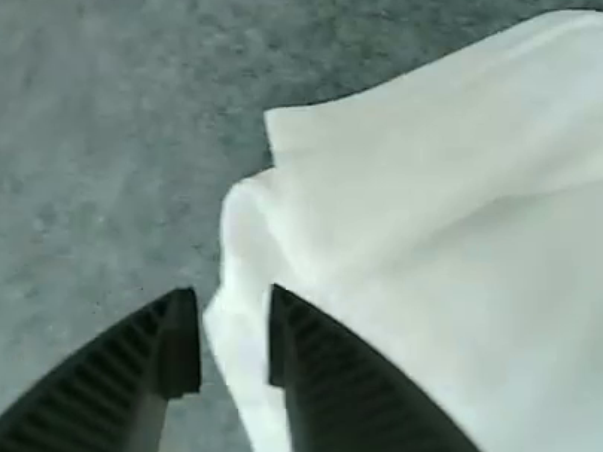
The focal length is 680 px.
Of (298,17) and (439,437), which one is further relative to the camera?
(298,17)

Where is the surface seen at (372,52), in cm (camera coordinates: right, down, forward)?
(2.5, -6.0, 23.7)

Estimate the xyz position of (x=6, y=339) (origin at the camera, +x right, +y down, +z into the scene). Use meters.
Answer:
(-0.113, 0.044, 0.254)

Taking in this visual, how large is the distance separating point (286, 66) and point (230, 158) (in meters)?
0.039

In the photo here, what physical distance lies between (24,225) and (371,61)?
5.65 inches

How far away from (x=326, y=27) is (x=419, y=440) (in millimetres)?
178

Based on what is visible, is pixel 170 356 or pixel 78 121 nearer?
pixel 170 356

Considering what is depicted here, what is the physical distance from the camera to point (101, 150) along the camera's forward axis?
25.0cm

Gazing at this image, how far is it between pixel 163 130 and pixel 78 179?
0.124 feet

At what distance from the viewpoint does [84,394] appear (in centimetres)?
9.9

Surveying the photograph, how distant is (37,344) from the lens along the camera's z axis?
0.825ft

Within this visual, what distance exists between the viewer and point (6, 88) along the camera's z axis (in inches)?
10.14

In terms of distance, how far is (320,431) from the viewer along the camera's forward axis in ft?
0.309

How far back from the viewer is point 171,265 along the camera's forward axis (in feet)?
0.806

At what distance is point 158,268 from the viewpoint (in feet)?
0.807

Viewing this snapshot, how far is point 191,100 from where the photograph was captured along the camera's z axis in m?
0.248

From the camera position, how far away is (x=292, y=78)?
24.2 centimetres

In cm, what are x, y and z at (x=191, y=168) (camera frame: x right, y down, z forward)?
(-4.0, -2.1, 24.5)

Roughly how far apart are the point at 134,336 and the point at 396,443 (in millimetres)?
47
